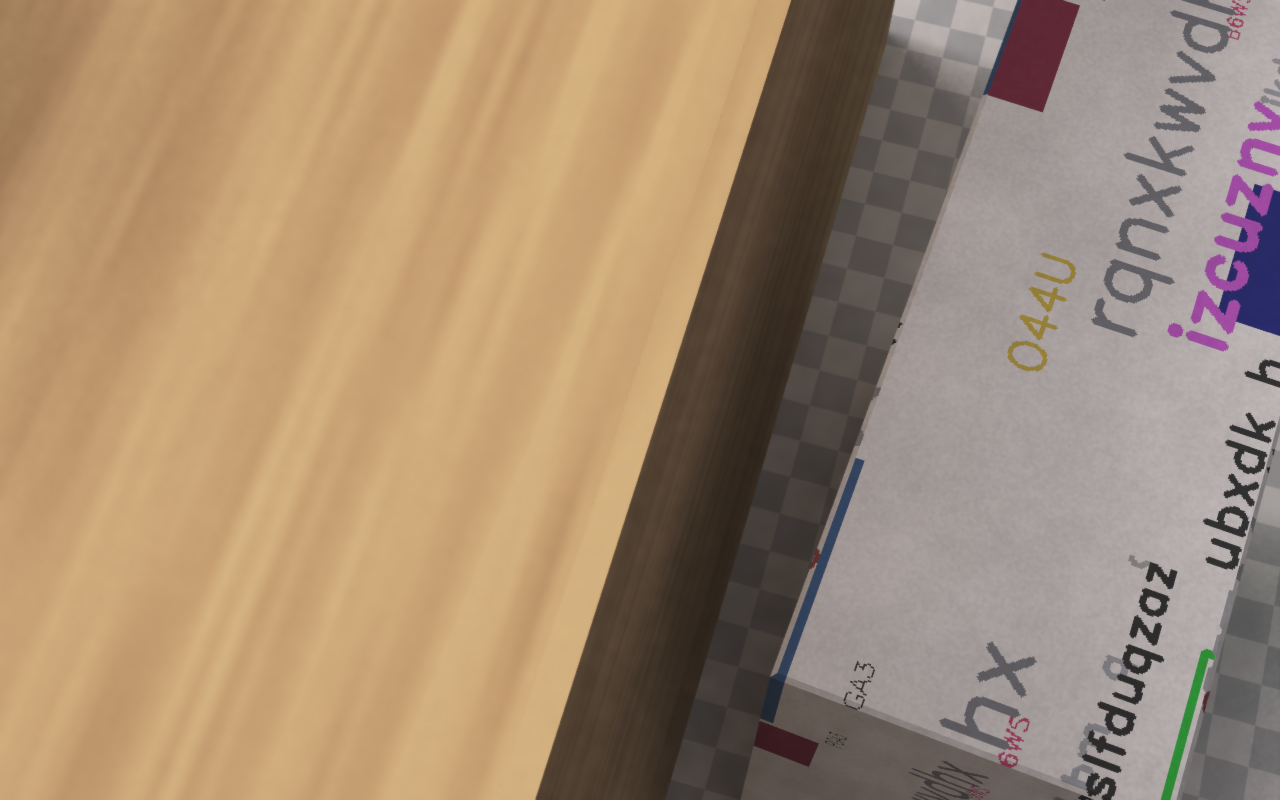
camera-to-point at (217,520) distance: 19.1 cm
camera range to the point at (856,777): 28.9 cm
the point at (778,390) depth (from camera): 46.0 cm
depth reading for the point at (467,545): 19.0 cm
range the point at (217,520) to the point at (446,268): 4.0 cm
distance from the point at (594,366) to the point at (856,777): 12.2 cm
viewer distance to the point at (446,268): 20.3 cm
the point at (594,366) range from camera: 19.8 cm
